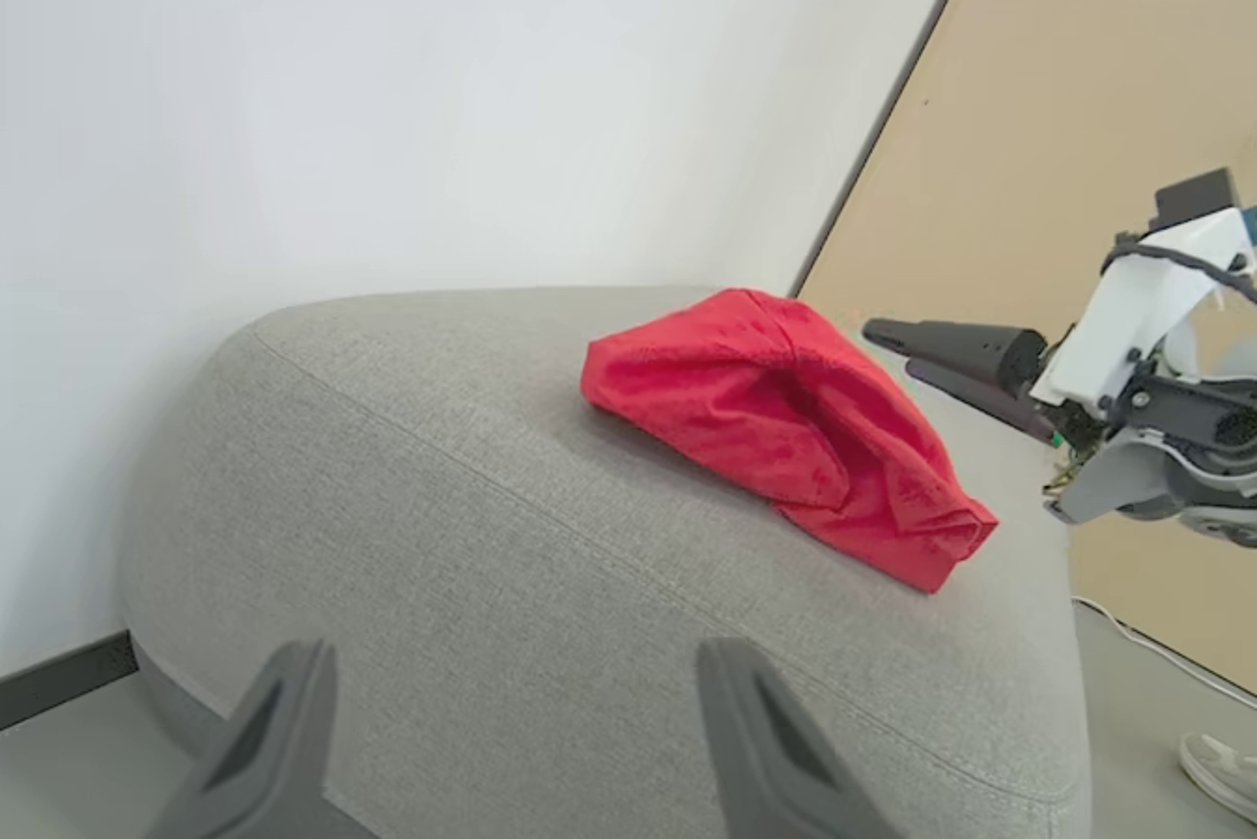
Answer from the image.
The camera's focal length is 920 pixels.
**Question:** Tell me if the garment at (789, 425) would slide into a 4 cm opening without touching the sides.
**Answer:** no

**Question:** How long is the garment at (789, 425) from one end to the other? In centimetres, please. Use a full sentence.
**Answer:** The object referred to as the garment at (789, 425) is roughly 20.3 cm long.

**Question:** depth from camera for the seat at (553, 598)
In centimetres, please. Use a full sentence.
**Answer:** The seat at (553, 598) appears at a camera distance of 43.8 cm.

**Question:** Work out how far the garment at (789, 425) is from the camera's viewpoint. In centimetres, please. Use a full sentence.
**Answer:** In camera coordinates, the garment at (789, 425) has a depth of 45.2 cm.

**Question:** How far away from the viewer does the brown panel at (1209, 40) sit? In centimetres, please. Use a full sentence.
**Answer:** The brown panel at (1209, 40) lies at roughly 138.5 cm from the camera.

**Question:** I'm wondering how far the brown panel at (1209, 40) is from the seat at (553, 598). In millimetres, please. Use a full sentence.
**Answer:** The actual distance between the seat at (553, 598) and the brown panel at (1209, 40) is close to 1635 mm.

